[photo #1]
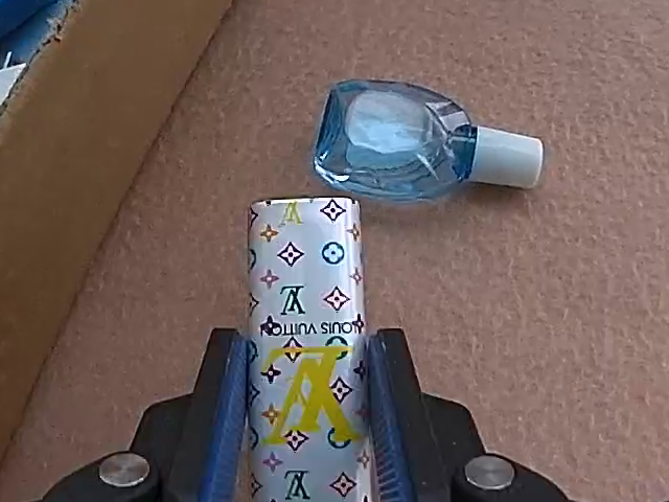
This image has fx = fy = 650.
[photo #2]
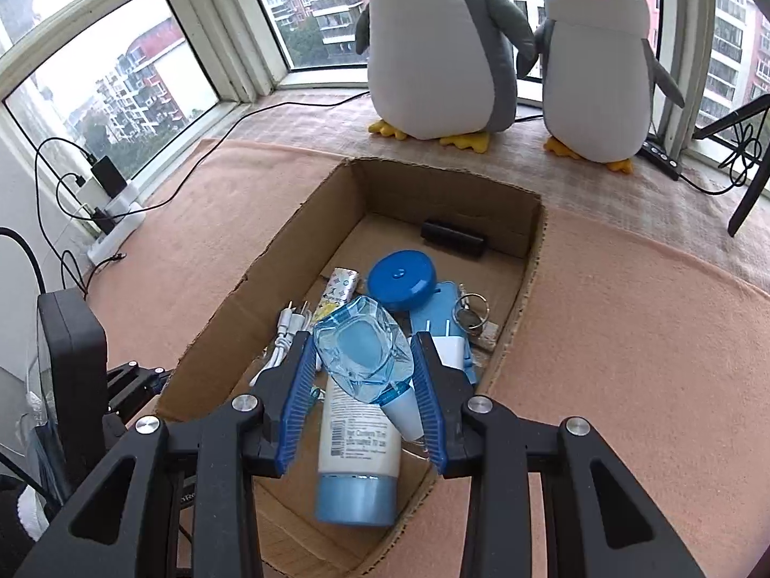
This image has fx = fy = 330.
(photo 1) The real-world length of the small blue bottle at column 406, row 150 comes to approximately 6 centimetres.
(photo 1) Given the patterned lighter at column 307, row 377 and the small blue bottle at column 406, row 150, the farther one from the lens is the small blue bottle.
